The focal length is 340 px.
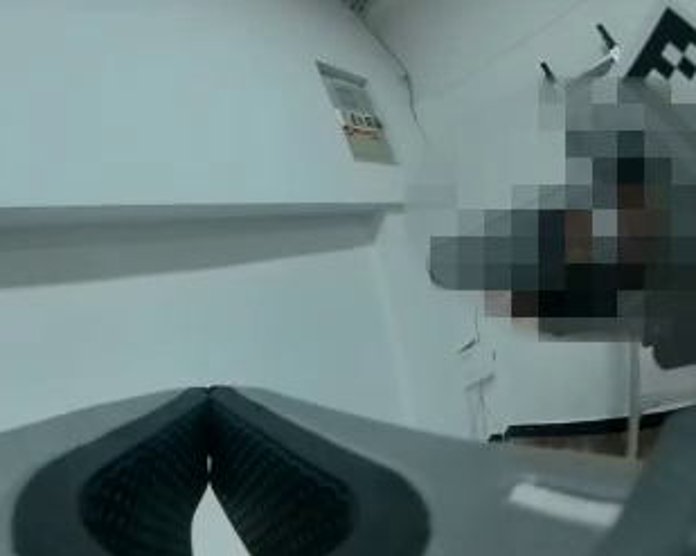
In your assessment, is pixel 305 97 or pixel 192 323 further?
pixel 305 97

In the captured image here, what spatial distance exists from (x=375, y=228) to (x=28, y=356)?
4.815 feet

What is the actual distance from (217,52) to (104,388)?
1.160m

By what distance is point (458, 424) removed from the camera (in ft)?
5.848

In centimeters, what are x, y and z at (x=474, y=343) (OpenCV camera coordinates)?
(68.8, 35.3, 195.5)

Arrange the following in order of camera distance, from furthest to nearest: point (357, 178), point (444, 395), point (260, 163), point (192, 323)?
point (444, 395) > point (357, 178) > point (260, 163) > point (192, 323)

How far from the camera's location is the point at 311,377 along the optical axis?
120.1 centimetres

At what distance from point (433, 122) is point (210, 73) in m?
1.577

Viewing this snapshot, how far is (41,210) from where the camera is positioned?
20.17 inches

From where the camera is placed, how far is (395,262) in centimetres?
165.8

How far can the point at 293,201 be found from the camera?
1.083 m

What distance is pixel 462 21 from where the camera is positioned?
1.922 m

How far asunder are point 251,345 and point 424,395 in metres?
0.965

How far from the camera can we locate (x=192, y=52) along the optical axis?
2.969 ft

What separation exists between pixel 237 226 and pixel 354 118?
91.6 cm

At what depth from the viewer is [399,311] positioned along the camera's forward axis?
5.421 feet

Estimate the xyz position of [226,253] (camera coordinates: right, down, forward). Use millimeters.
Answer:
(-378, -75, 1032)

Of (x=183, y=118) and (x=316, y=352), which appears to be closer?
(x=183, y=118)

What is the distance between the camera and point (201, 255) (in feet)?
3.148

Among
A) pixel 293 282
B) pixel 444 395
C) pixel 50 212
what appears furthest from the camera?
pixel 444 395

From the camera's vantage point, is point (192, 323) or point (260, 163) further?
point (260, 163)

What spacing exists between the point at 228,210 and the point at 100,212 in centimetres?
38.8

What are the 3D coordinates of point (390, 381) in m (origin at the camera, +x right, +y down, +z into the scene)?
(0.195, 0.445, 1.542)
